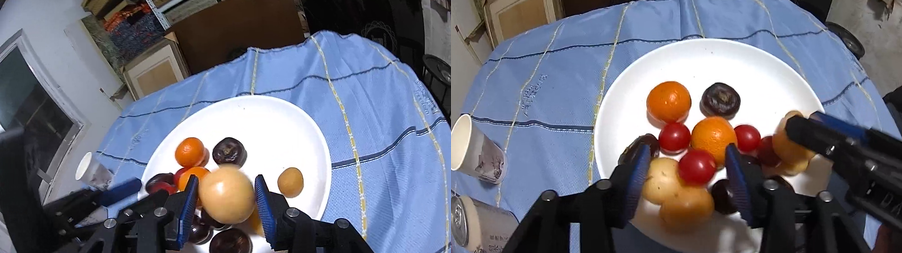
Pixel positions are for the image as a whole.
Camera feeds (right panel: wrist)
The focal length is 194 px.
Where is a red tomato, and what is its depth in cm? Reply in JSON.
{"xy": [697, 167], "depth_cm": 13.5}
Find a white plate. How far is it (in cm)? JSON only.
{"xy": [721, 51], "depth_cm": 26.3}
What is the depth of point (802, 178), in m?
0.168
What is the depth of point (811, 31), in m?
0.352
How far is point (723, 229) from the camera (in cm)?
14.4
